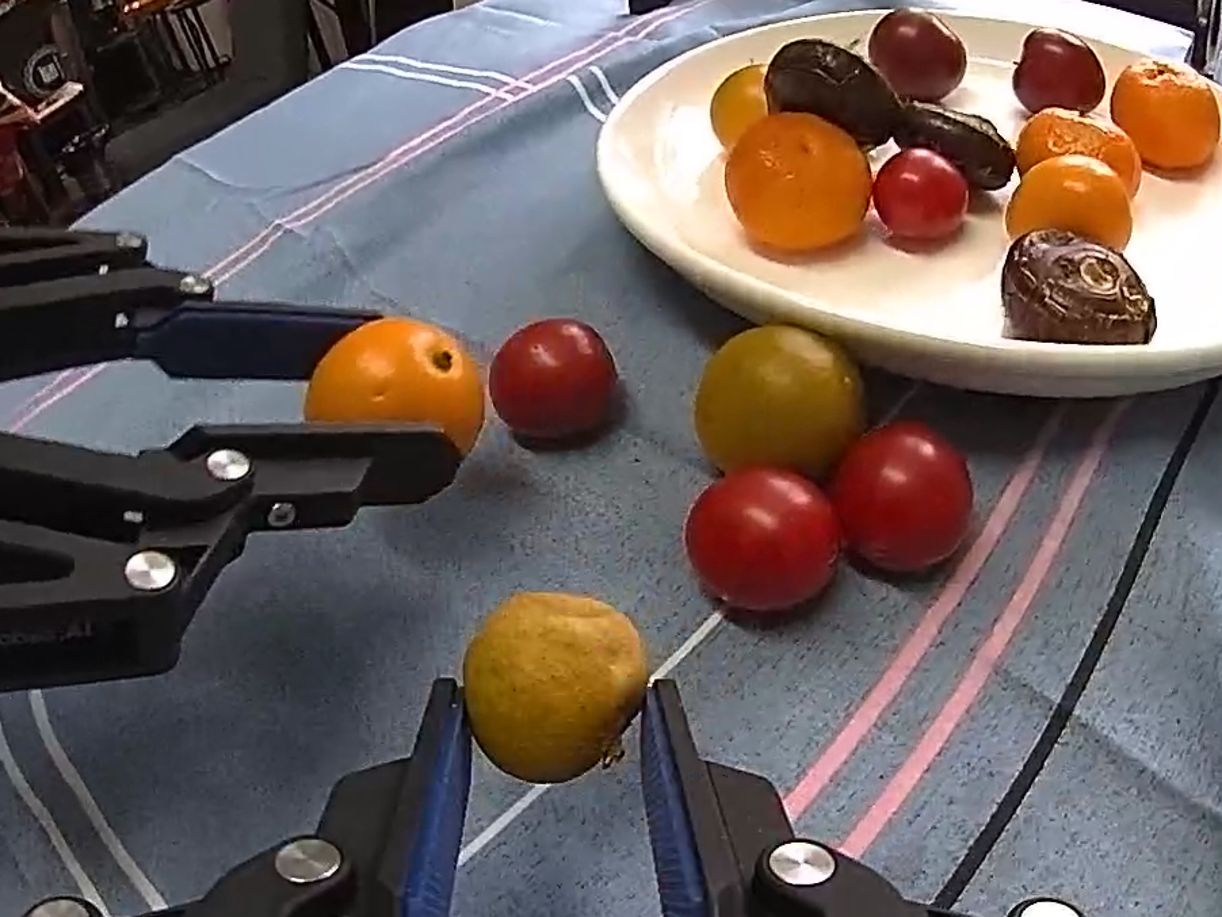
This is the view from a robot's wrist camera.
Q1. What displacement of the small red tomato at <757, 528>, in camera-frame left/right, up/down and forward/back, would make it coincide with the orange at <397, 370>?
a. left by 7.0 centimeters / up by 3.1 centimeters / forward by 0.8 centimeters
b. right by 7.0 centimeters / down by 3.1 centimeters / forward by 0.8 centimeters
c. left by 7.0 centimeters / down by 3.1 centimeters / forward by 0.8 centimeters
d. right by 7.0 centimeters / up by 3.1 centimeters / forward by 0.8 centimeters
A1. a

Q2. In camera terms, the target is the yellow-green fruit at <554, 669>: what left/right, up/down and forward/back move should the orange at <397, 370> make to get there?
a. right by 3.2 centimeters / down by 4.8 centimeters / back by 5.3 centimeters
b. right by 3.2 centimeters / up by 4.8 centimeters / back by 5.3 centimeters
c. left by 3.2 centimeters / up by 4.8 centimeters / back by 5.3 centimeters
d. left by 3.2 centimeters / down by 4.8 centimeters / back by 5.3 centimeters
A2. a

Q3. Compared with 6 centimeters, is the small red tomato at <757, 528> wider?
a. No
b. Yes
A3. a

